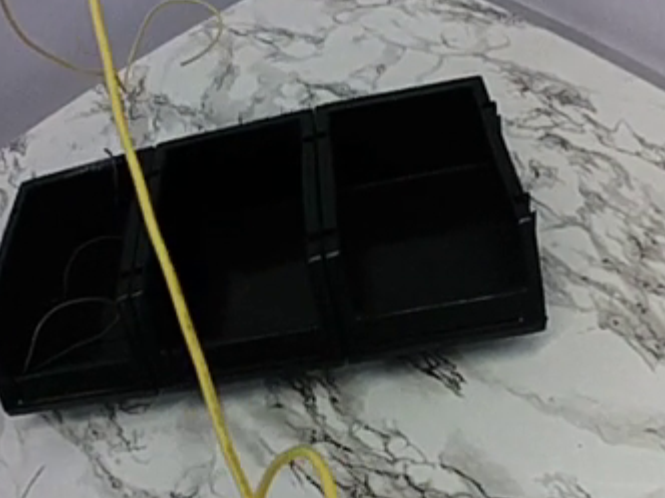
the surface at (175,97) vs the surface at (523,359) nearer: the surface at (523,359)
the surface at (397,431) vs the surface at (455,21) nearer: the surface at (397,431)
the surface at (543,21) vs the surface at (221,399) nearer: the surface at (221,399)
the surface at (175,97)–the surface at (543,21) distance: 37.6 cm
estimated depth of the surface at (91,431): 44.4 cm
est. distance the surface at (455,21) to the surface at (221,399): 43.9 cm
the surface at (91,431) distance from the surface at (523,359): 29.1 cm
